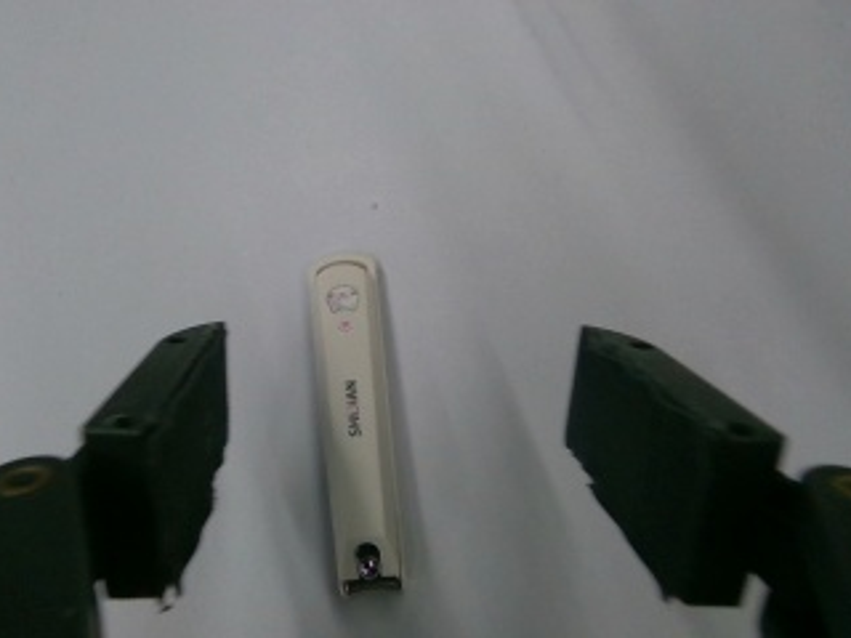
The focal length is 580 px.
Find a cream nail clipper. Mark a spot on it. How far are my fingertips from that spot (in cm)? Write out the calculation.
Where the fingertips would meet: pixel (387, 352), depth ≈ 11.2 cm
Cream nail clipper: pixel (357, 437), depth ≈ 12.1 cm
Ahead = object depth - fingertip depth = 12.1 - 11.2 = 0.9 cm
Right of the fingertips ≈ -0.6 cm
Down from the fingertips ≈ 1.8 cm
Distance = √(ahead² + right² + down²) = √(0.9² + (-0.6)² + 1.8²) = 2.1 cm
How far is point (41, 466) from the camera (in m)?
0.064
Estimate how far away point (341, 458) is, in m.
0.120
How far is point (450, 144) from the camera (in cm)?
14.4
